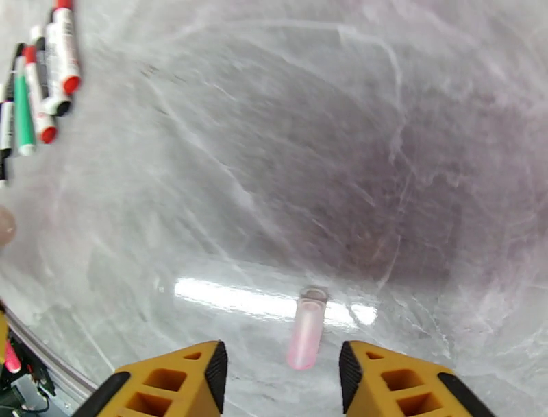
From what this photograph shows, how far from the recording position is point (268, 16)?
127 millimetres

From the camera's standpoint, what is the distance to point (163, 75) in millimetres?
144

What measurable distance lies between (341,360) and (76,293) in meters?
0.219

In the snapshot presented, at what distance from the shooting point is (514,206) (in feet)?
0.364

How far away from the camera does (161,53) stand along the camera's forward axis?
143 millimetres

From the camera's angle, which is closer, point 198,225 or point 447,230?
point 447,230

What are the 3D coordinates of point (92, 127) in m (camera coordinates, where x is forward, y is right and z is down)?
(0.161, -0.131, -0.057)

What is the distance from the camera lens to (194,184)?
14.8 centimetres

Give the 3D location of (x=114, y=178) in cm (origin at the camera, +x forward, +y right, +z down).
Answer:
(16.1, -10.7, -2.0)

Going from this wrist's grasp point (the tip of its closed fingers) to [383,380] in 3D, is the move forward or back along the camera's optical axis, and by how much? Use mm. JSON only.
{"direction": "back", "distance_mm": 27}

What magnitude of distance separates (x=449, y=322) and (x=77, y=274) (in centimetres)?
26.1

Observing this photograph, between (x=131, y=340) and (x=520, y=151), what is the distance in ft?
0.911

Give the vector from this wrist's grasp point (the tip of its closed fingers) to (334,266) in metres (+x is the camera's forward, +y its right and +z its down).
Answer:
(0.047, 0.023, -0.022)

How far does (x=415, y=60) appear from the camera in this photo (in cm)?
11.4

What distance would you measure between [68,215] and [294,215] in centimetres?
17.7

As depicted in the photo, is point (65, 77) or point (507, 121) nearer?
point (507, 121)

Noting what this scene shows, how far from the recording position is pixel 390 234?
12.9 centimetres

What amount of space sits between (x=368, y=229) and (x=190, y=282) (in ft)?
0.330

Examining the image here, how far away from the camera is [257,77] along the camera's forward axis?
133 millimetres

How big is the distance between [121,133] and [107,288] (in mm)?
110

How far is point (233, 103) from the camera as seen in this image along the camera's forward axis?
13.7 cm

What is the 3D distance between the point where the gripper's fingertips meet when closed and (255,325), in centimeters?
6.5

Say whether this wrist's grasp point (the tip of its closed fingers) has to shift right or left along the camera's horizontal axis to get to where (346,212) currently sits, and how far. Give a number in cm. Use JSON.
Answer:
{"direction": "right", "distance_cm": 2.7}

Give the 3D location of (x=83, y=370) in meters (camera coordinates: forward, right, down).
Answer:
(0.209, -0.210, 0.170)
